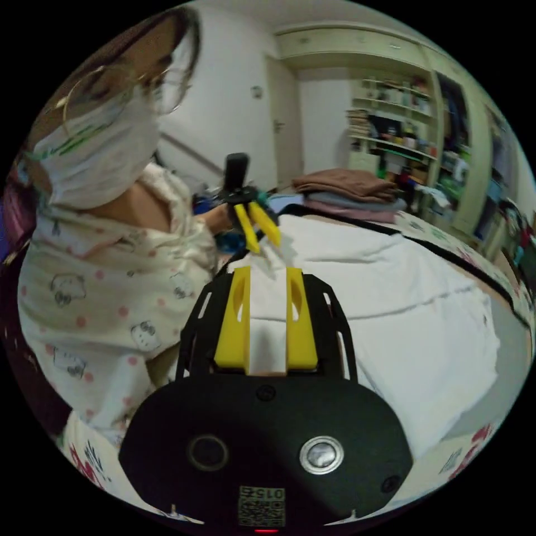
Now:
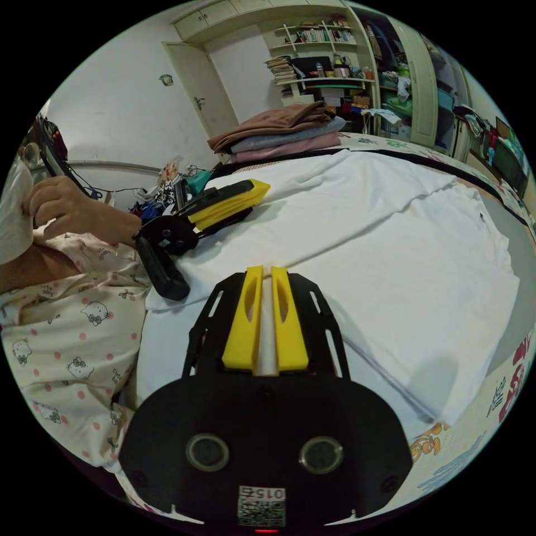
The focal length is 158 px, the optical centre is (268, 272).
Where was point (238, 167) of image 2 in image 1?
[308, 212]
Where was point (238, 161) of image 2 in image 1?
[310, 206]
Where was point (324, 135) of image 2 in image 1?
[384, 211]
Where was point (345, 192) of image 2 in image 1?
[391, 276]
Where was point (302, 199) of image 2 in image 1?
[361, 270]
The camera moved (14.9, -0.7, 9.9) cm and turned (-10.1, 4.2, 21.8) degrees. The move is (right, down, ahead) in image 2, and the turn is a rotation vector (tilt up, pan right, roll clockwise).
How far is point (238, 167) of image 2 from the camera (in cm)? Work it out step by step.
Same point in image 1: (308, 212)
Lens distortion: too large to triangulate
Depth by eye ≈ 69.0 cm
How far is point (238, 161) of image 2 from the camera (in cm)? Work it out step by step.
Same point in image 1: (310, 206)
Lens distortion: too large to triangulate
Depth by eye ≈ 67.8 cm
